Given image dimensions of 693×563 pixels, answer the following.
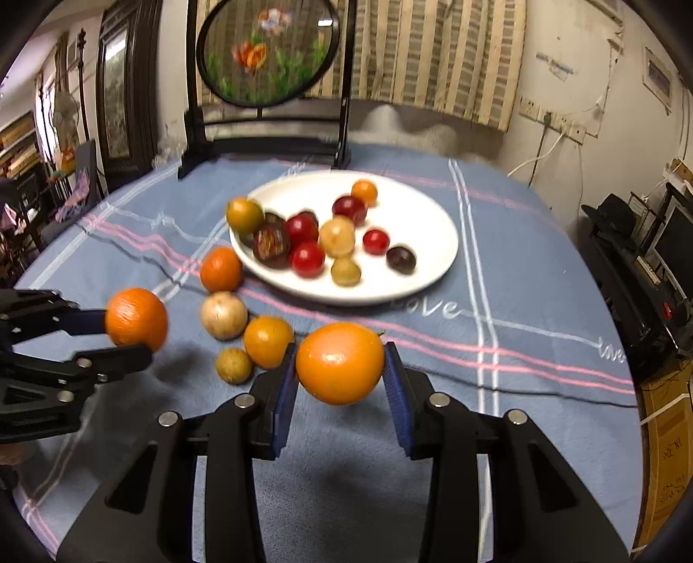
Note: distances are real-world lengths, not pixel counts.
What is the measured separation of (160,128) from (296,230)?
1667 mm

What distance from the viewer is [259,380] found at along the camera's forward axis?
0.090 metres

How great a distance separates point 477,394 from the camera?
0.554 ft

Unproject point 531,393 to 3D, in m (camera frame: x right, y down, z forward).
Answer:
(0.151, 0.090, 0.161)

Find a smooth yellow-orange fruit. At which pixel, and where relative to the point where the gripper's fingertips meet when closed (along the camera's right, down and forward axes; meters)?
(340, 363), offset (-0.002, -0.006, -0.031)

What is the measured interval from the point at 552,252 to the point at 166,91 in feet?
6.054

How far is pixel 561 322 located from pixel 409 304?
0.579 feet

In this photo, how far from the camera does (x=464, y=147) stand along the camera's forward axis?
2.972 ft

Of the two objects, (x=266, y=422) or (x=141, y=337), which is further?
(x=141, y=337)

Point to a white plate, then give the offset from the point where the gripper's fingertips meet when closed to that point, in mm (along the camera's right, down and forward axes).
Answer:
(429, 277), offset (74, -41, 96)

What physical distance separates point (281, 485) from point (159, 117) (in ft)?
6.091

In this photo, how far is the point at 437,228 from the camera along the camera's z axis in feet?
0.994

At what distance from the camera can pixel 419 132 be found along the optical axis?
93.6 centimetres

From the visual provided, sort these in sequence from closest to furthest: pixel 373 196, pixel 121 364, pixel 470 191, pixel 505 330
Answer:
pixel 121 364 → pixel 505 330 → pixel 373 196 → pixel 470 191

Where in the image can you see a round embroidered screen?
(269, 52)

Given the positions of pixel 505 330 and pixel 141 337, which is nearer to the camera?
pixel 141 337

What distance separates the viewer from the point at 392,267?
262mm

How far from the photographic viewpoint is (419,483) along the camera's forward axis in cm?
12.8

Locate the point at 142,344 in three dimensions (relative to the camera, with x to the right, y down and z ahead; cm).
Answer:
(-11.8, 3.6, 12.1)

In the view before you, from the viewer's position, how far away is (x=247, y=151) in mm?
485
